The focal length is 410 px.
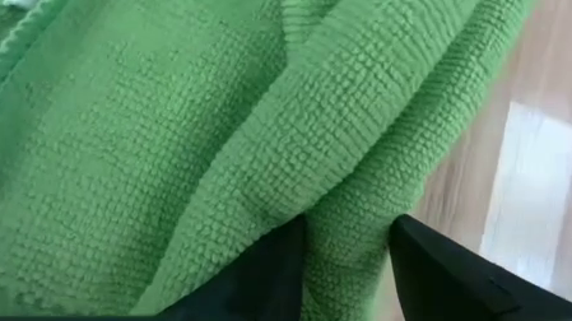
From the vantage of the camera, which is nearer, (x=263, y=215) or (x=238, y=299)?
(x=238, y=299)

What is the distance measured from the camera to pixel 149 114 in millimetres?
105

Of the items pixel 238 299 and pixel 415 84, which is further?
pixel 415 84

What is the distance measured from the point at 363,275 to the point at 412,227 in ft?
0.066

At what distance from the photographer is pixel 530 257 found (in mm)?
133

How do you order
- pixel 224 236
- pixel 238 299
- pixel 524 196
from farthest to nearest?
pixel 524 196 > pixel 224 236 > pixel 238 299

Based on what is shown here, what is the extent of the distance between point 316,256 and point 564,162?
0.321 feet

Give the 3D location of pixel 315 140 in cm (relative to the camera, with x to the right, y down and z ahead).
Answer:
(0.7, -0.4, 9.4)

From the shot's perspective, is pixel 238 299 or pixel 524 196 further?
pixel 524 196

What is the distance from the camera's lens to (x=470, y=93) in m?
0.105

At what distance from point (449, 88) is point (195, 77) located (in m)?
0.066

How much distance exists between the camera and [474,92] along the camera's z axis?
0.106 m

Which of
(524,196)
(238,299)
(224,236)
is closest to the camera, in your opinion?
(238,299)

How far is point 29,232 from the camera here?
9.6cm

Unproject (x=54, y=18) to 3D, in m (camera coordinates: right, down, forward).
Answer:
(-0.056, -0.034, 0.102)

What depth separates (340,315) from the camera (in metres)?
0.105

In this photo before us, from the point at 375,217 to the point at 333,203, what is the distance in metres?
0.011

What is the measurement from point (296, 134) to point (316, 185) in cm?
1.3

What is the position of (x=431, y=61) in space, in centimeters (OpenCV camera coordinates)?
(3.5, -2.4, 9.9)

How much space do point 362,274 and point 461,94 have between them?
53 millimetres

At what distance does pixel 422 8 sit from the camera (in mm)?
94

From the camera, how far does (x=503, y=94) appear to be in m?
0.132

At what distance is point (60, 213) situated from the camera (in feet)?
0.323
